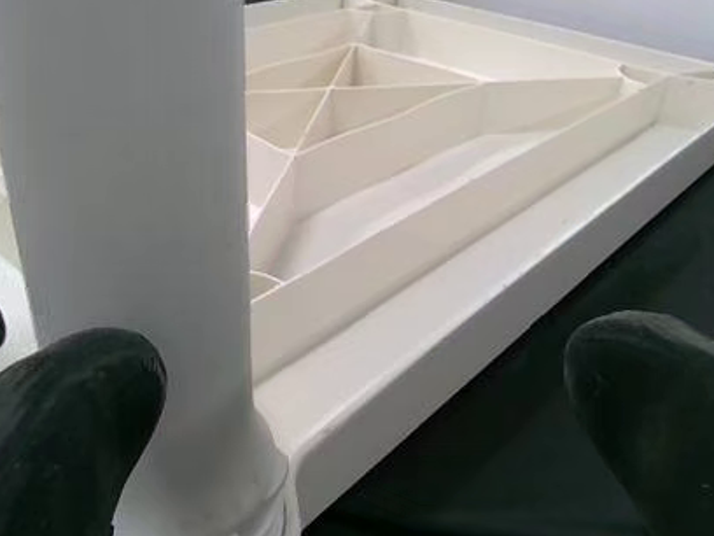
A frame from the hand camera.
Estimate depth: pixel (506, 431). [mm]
209 millimeters.
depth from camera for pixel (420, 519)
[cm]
18.0 centimeters.
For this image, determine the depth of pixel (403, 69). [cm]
49.0 centimeters.
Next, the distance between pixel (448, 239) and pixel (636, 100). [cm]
18.8 centimeters.
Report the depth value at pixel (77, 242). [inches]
3.8 inches.
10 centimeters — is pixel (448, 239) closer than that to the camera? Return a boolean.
False
